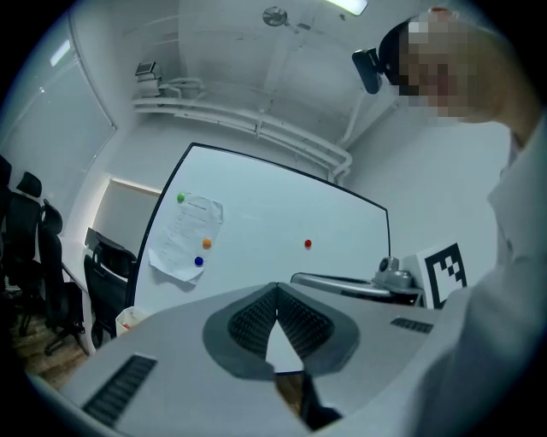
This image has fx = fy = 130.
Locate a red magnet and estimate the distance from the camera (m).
[307, 245], 0.49 m
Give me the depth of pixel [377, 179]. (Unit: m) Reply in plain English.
Pixel [377, 179] has a depth from the camera of 1.39 m.
